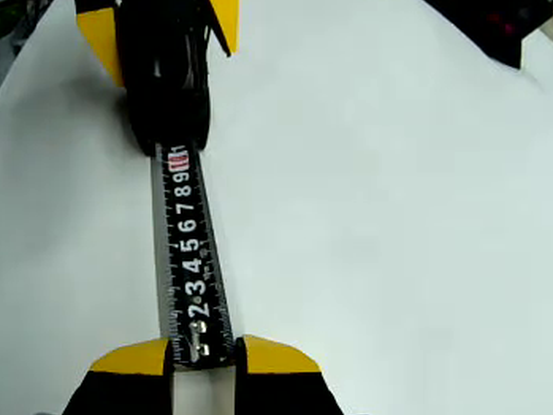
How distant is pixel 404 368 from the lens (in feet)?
0.44

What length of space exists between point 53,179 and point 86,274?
0.218ft

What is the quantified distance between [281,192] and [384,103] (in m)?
0.12

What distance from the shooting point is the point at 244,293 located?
14.5cm

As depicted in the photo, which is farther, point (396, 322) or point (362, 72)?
point (362, 72)

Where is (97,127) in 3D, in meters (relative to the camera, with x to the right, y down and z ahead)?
(-0.113, -0.050, 0.188)

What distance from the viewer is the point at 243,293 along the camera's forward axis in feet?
0.47

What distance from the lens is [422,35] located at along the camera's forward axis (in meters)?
0.33

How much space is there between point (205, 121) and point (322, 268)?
0.10m

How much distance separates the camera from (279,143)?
0.647 ft

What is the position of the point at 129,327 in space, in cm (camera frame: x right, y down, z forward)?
(-6.0, 5.3, 12.7)

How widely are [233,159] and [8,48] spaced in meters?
1.40

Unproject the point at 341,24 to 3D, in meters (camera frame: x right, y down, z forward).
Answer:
(0.075, -0.184, 0.308)

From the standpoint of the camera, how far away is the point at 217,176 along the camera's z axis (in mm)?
177

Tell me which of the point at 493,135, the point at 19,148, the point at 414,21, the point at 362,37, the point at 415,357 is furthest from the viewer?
the point at 414,21

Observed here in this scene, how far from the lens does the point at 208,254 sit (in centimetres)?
14.2

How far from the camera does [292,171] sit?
0.19 meters

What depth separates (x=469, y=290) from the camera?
161mm

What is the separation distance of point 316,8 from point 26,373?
15.77 inches

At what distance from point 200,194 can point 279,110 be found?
87 millimetres

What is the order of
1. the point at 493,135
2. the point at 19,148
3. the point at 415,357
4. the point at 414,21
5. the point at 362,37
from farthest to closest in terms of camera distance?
1. the point at 414,21
2. the point at 362,37
3. the point at 493,135
4. the point at 19,148
5. the point at 415,357

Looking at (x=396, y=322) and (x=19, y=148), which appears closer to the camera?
(x=396, y=322)
